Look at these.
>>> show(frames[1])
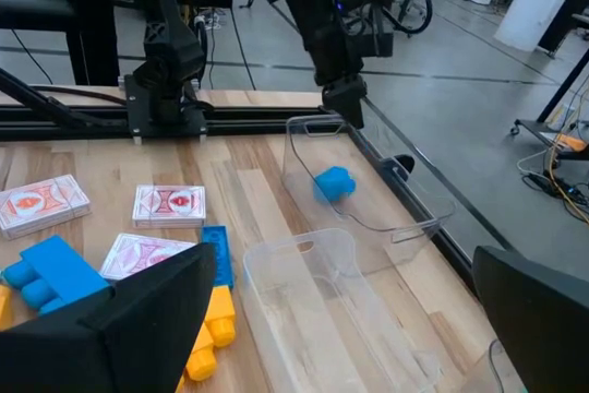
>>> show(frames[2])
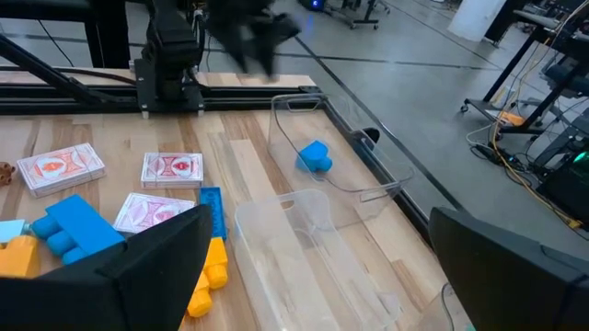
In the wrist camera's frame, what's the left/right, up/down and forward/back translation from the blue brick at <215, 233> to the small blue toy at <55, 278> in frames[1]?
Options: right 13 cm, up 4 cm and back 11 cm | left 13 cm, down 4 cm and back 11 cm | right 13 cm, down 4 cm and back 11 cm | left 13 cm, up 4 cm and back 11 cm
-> left 13 cm, down 4 cm and back 11 cm
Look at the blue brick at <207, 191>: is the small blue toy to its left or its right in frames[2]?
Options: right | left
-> left
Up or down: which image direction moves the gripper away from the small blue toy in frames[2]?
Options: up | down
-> up
